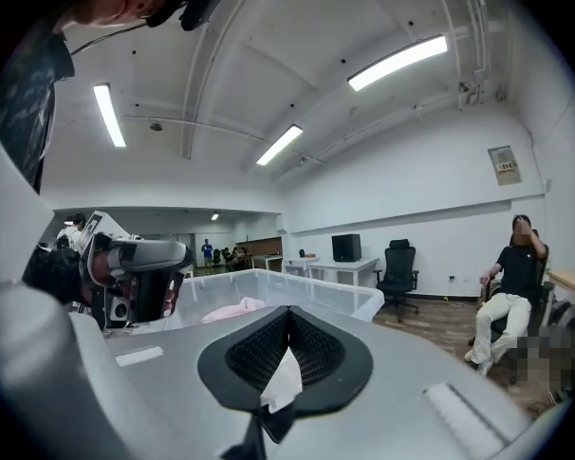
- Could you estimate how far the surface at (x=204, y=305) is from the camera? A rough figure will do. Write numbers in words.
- Fifty-three centimetres
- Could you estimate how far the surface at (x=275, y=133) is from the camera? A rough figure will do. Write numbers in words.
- Two hundred fifty-nine centimetres
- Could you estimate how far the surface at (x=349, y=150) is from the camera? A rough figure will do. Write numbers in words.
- Two hundred sixty-nine centimetres
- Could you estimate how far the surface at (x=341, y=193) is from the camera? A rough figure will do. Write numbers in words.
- Two hundred ninety-five centimetres
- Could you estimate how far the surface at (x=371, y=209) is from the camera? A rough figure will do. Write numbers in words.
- Two hundred forty-three centimetres
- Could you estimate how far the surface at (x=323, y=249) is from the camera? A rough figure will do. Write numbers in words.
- Three hundred forty-nine centimetres
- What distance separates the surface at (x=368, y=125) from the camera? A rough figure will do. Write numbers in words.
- One hundred eighty-eight centimetres
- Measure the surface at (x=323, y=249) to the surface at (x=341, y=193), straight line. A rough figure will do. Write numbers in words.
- One hundred forty-four centimetres
